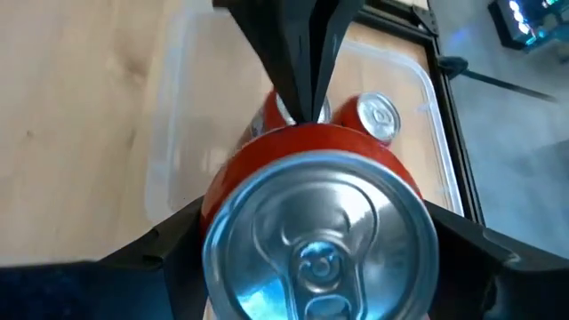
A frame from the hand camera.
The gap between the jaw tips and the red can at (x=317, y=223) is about 3 cm.
